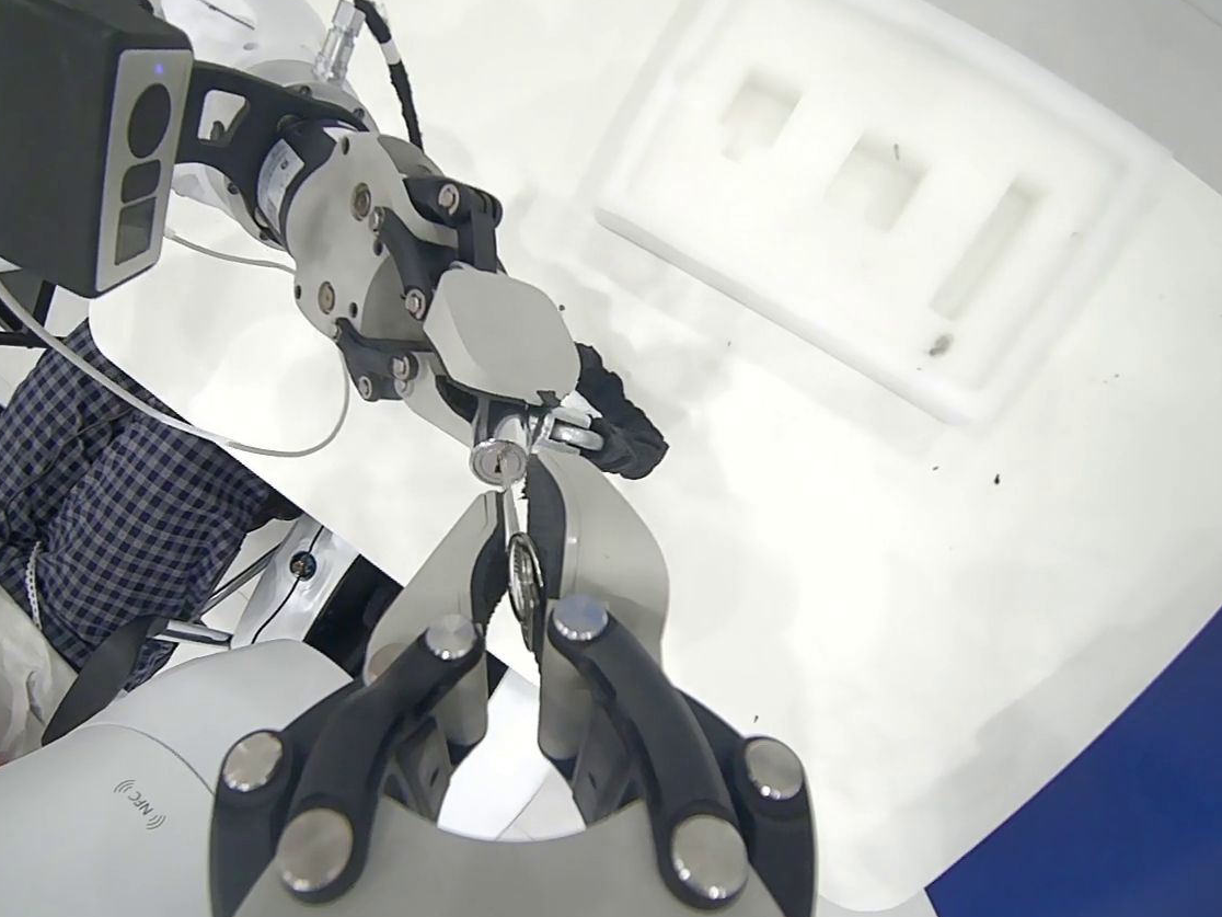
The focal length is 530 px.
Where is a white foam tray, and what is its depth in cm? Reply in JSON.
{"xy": [810, 272], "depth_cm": 34.7}
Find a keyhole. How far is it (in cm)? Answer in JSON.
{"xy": [495, 462], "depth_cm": 15.9}
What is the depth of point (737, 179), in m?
0.35
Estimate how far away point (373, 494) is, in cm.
50.1
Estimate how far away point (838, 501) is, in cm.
39.7
